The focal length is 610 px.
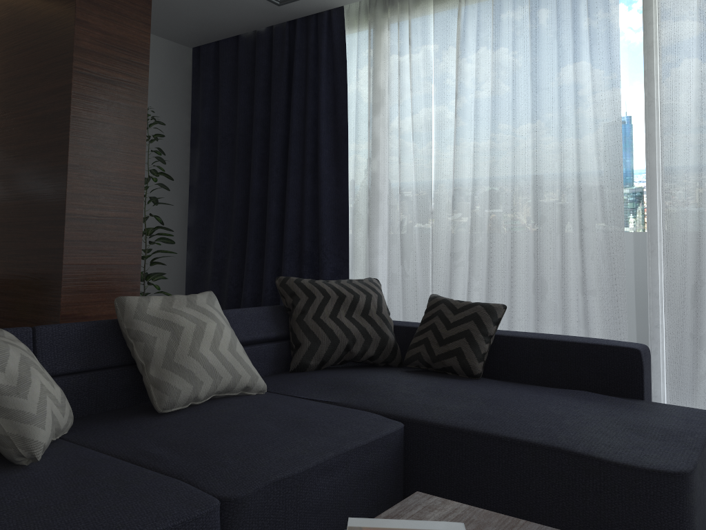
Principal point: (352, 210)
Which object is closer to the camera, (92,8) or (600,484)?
(600,484)

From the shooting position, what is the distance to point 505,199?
3.53 m

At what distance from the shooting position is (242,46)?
473 centimetres

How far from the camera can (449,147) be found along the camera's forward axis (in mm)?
3771

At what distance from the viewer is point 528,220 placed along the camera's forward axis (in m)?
3.46

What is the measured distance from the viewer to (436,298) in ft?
9.82

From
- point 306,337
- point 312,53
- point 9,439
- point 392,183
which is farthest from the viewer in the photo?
point 312,53

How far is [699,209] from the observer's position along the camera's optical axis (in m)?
2.84

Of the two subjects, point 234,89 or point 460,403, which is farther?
point 234,89

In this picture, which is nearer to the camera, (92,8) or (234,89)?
(92,8)

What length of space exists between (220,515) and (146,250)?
287cm

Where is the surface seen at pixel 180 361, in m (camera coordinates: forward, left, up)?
(2.10, 0.59, -0.52)

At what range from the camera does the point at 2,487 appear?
137 centimetres

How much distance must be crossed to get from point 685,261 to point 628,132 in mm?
744

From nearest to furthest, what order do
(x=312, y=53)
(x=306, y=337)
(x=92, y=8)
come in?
(x=306, y=337) → (x=92, y=8) → (x=312, y=53)

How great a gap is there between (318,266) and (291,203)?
0.49m

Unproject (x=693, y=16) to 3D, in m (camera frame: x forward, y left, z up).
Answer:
(3.00, -1.68, 0.95)

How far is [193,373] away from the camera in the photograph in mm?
2103

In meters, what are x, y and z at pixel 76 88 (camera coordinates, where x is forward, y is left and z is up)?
(3.13, 1.42, 0.63)

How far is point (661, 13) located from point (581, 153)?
78cm

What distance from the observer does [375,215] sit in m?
4.00

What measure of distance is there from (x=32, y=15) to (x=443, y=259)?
2.75 meters

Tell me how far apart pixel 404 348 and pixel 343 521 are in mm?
1383
